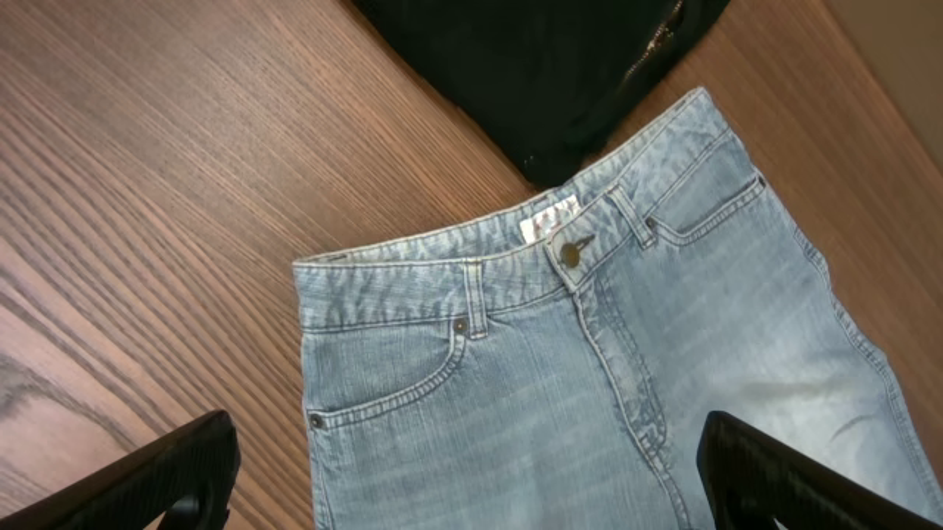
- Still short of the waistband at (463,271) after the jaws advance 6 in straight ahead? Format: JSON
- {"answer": true}
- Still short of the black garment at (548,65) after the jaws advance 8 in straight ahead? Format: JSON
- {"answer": true}
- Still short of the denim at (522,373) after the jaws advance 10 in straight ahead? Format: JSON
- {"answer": false}
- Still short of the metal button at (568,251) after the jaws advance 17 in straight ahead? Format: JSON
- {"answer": false}
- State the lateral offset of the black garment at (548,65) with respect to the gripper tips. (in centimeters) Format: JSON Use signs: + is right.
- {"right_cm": 4.9}
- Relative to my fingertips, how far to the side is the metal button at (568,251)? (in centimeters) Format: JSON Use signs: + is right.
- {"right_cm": 6.9}
